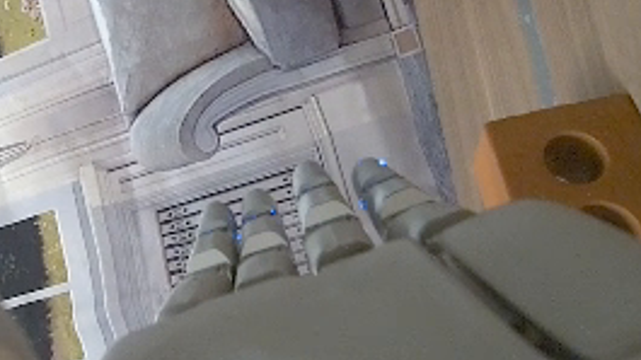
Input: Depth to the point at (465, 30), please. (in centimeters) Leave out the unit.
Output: 45.1
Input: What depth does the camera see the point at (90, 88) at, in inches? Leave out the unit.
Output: 23.5
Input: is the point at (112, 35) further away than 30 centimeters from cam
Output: Yes
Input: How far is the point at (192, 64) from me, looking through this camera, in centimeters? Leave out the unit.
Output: 59.6
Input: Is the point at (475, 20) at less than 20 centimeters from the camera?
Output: No
